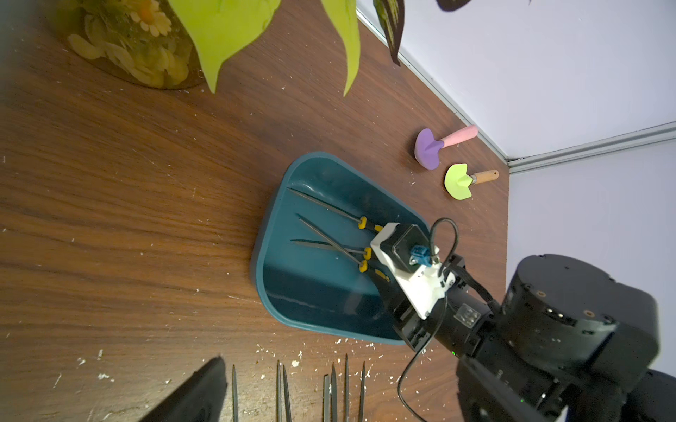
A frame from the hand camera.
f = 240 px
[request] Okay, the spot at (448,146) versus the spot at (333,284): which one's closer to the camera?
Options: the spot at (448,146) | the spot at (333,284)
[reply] the spot at (333,284)
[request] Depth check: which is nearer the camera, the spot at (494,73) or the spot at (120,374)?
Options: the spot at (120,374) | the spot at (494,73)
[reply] the spot at (120,374)
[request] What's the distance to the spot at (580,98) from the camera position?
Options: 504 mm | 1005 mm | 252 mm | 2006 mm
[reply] 504 mm
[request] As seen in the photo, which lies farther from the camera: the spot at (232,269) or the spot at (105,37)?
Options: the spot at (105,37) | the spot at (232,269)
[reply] the spot at (232,269)
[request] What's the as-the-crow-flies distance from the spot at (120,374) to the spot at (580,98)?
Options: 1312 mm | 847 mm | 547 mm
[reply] 847 mm
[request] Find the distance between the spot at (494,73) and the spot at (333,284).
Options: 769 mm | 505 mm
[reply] 505 mm
